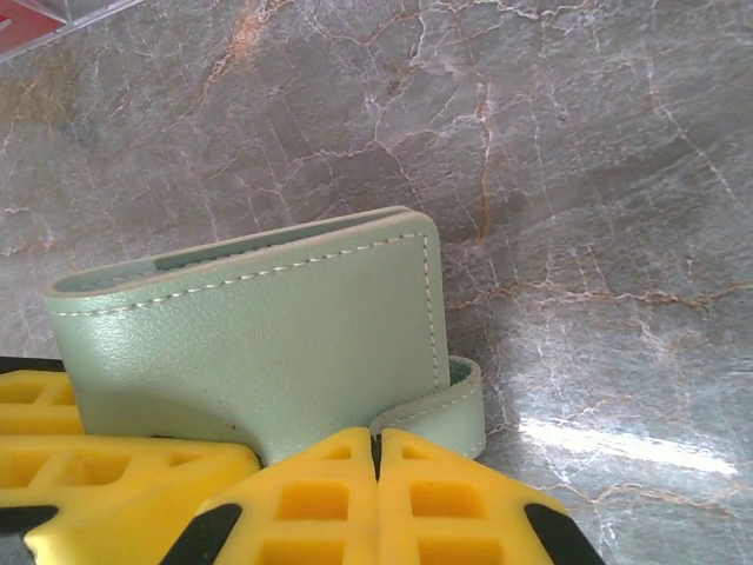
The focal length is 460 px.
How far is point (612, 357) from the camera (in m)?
0.119
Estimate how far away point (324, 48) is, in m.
0.138
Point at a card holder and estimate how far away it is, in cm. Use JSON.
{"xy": [275, 340], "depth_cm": 8.8}
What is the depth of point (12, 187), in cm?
23.4
